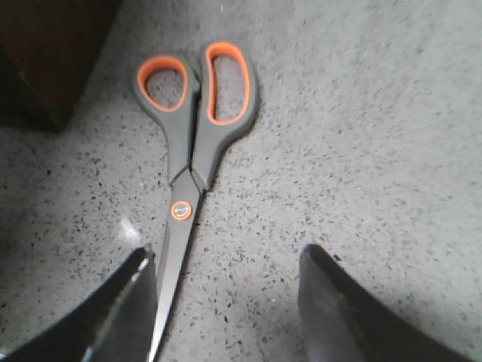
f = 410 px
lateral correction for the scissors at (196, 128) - left
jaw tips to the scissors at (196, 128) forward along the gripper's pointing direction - 5.4 in
